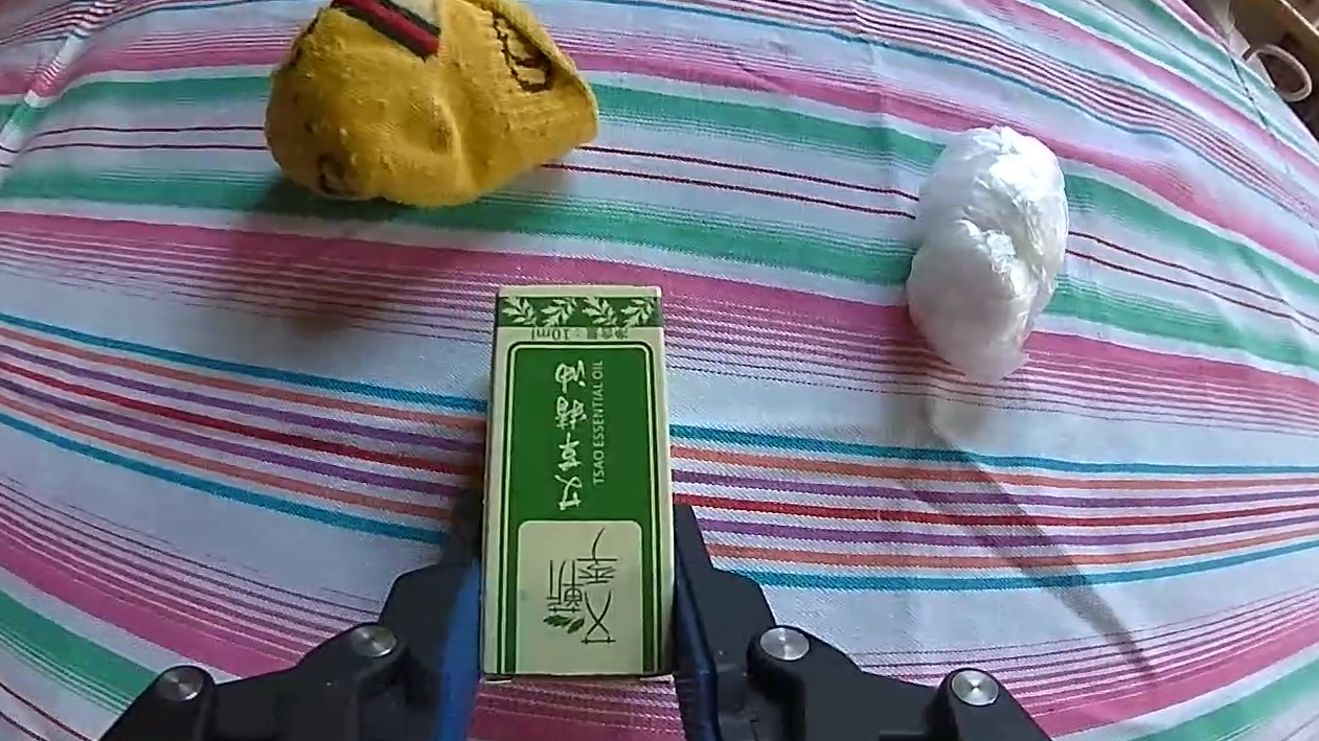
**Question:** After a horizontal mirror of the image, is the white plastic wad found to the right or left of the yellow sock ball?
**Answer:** left

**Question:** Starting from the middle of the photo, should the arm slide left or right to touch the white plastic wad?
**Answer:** right

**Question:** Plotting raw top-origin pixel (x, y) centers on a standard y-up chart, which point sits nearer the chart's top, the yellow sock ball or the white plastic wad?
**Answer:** the white plastic wad

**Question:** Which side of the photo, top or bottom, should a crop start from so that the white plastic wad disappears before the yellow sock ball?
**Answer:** bottom

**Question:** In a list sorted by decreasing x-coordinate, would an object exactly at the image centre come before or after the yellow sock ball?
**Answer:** before

